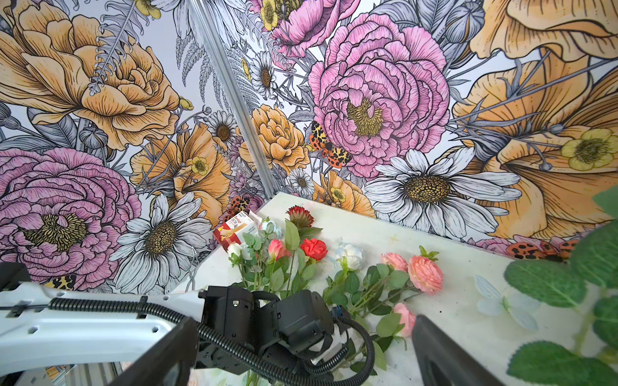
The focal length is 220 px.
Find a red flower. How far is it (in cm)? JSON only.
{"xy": [314, 247], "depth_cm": 60.3}
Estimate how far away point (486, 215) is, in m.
0.497
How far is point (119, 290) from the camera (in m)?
0.629
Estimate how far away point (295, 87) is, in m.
0.614
